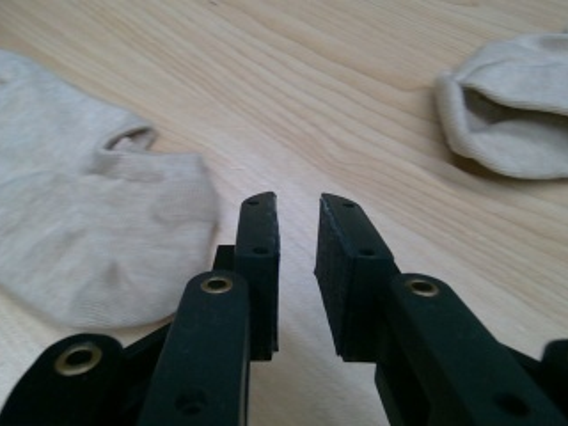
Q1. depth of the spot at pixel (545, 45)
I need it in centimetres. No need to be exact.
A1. 20 centimetres

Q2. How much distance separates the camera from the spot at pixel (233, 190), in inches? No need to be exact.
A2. 6 inches

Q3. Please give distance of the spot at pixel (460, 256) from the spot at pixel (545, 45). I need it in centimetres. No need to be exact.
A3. 13 centimetres

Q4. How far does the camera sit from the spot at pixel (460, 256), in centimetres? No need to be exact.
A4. 15 centimetres

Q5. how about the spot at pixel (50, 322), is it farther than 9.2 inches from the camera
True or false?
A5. false

